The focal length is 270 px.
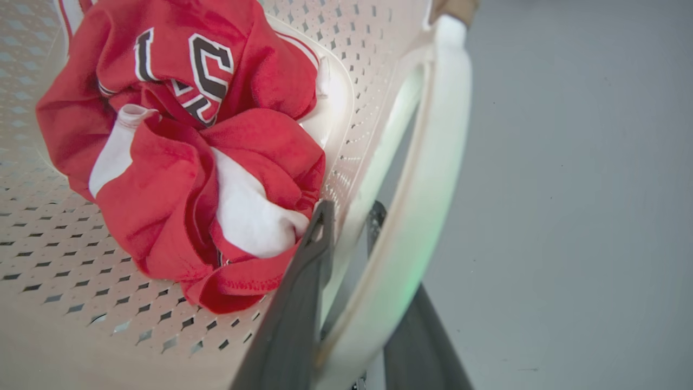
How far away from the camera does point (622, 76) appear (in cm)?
44.6

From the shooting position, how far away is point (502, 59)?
16.97 inches

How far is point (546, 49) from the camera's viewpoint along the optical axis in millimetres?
436

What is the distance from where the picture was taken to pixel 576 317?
29.5cm

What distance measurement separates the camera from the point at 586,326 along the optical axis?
295 millimetres

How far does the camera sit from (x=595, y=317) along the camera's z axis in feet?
0.974

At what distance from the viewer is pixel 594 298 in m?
0.297

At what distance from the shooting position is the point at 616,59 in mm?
443

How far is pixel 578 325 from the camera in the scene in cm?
29.6

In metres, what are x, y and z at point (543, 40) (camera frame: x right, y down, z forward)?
(0.338, -0.256, 0.435)
